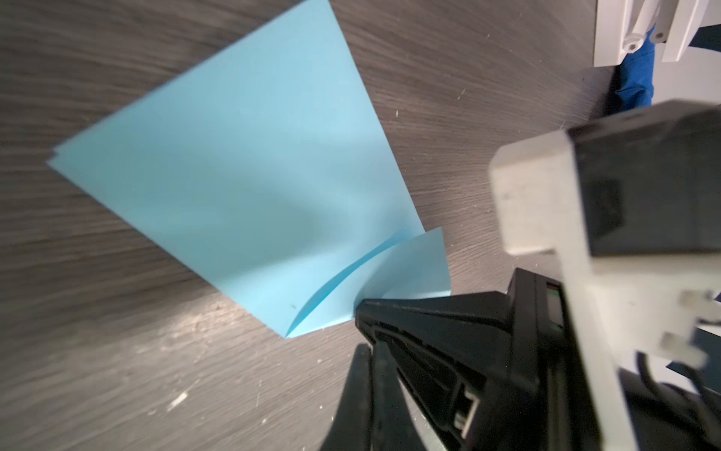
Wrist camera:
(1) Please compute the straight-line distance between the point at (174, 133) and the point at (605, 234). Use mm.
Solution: 128 mm
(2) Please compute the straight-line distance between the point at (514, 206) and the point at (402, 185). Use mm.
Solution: 85 mm
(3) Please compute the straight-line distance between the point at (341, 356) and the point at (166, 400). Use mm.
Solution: 86 mm
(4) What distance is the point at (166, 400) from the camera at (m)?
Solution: 0.100 m
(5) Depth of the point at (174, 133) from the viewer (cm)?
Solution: 8.2 cm
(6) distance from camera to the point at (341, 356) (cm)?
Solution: 15.6 cm
